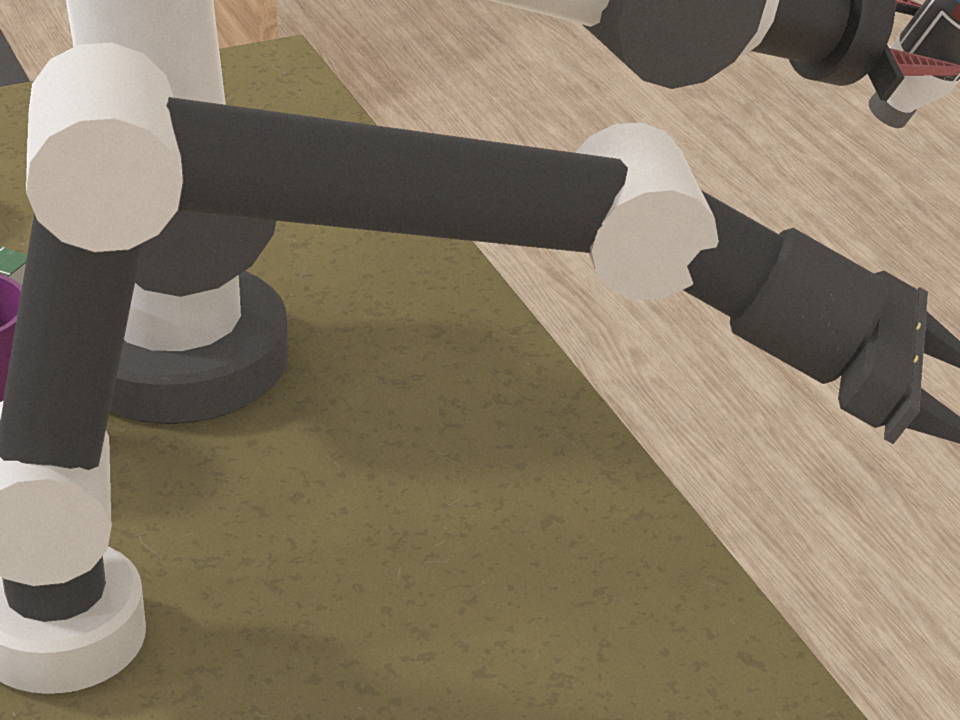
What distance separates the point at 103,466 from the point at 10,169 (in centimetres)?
50.3

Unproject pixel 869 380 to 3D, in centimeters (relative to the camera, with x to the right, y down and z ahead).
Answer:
(19.0, 1.0, 99.7)

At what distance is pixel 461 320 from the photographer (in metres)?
1.27

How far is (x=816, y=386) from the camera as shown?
284.5 centimetres

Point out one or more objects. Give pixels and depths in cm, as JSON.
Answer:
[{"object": "bottle", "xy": [925, 41], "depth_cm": 132.9}]

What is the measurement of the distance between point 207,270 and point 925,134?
2.50 m

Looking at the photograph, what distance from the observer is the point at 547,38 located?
3.72 metres

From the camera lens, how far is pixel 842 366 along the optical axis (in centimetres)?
102.3

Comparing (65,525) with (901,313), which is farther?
(901,313)

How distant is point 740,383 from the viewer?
2847mm

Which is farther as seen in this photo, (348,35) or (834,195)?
(348,35)

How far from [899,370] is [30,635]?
1.452 feet

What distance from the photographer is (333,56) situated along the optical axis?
3642 mm

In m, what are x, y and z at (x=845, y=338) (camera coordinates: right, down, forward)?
(0.182, -0.011, 1.017)

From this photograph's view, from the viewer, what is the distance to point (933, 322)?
1.08m

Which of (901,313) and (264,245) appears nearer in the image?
(901,313)

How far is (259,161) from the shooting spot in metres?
0.89

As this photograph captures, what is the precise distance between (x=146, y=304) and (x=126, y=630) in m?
0.23
